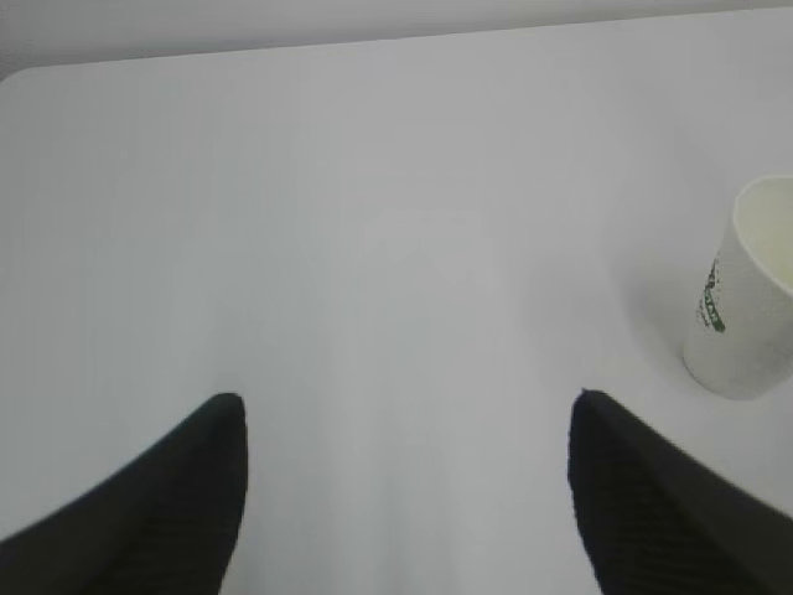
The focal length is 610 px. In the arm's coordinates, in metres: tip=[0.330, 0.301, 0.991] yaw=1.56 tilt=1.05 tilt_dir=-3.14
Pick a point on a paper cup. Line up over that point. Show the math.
Paper cup: at (746, 299)
Where the gripper would land: below the image
Gap right in the image: about 0.172 m
Gap up in the image: about 0.139 m
Image right, in the arm's axes = (cos(yaw), sin(yaw)) = (cos(1.56), sin(1.56)) = (0.011, 1.000)
Image up, in the arm's axes = (-sin(yaw), cos(yaw)) = (-1.000, 0.011)
Move = gap right * image right + gap up * image up = 0.172 * (0.011, 1.000) + 0.139 * (-1.000, 0.011) = (-0.137, 0.174) m
New position = tip + move = (0.330, 0.301) + (-0.137, 0.174) = (0.193, 0.475) m
Length of the move = sqrt((-0.137)^2 + 0.174^2) = 0.221 m
Lined up before the move (within 0.02 m)? 0.221 >= 0.02, so no
